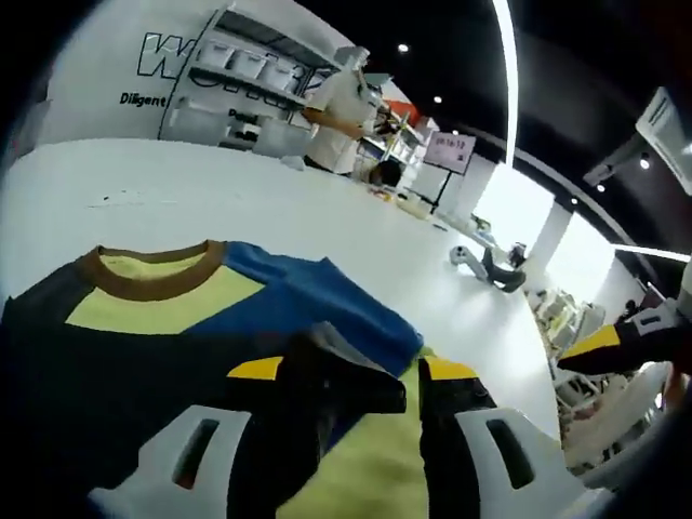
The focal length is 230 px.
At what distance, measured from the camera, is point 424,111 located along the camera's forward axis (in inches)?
167.96

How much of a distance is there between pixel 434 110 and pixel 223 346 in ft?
18.786

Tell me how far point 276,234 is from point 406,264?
23.0 cm

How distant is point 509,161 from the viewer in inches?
160.48

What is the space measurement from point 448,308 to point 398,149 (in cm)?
392.6

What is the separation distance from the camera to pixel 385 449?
0.328 feet

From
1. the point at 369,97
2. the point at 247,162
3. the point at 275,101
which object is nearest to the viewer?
the point at 247,162

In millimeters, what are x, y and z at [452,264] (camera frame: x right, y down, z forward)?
(269, 14, 573)

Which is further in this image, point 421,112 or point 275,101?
point 421,112

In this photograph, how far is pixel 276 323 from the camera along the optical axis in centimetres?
15.5

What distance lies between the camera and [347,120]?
3.767 feet

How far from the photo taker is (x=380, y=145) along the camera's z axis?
10.389 ft

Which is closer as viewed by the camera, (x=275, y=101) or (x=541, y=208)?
(x=275, y=101)

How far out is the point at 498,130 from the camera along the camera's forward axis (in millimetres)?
3588

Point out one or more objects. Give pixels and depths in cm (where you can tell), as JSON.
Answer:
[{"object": "brown collar", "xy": [151, 270]}, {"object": "garment", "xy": [162, 324], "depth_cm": 10.3}]

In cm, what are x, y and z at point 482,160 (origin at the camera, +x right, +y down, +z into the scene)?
(324.5, -244.0, 464.3)

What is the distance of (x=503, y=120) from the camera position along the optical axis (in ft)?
10.264

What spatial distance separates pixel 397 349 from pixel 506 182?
19.565ft
